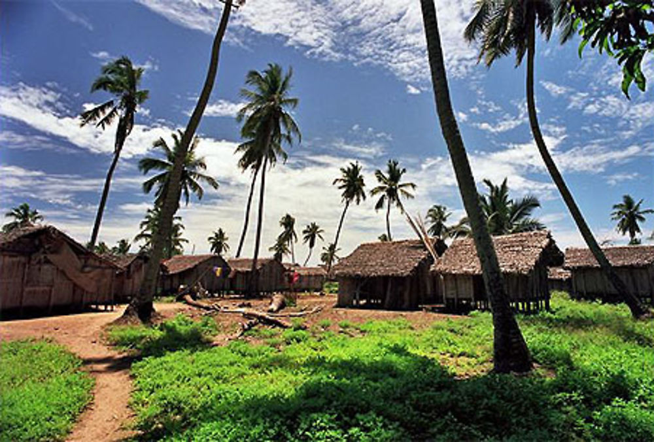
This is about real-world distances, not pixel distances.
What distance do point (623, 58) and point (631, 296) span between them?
16507 millimetres

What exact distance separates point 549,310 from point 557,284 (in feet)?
48.0

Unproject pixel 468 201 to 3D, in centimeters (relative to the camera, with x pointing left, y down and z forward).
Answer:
(-331, -47, 847)

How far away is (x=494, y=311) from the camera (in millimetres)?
8086

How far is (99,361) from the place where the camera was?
9445 millimetres

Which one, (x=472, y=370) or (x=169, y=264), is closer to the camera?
(x=472, y=370)

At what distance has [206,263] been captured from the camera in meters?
33.3

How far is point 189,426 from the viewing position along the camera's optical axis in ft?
18.0

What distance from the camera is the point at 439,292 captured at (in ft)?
78.4

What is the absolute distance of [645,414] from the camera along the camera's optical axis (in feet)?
16.8

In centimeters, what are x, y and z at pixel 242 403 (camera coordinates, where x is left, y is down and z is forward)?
(141, 302, 601)

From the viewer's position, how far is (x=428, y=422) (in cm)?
537

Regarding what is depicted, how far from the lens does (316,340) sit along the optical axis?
39.9 ft

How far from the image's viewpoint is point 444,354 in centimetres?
1020

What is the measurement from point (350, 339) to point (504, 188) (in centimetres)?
2425

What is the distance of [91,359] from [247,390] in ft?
18.2

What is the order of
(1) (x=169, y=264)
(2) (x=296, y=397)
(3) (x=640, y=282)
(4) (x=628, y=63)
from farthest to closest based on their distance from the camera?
(1) (x=169, y=264) → (3) (x=640, y=282) → (2) (x=296, y=397) → (4) (x=628, y=63)

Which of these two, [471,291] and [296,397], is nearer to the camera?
[296,397]

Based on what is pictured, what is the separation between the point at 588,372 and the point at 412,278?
15130 millimetres

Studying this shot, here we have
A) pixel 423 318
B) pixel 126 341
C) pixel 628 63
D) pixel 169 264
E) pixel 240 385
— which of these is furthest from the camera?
pixel 169 264

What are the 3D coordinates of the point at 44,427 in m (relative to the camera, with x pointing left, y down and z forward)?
(4.17, 3.05, 5.34)

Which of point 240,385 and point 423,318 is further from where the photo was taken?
point 423,318

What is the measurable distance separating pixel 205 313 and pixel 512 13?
18.8 m
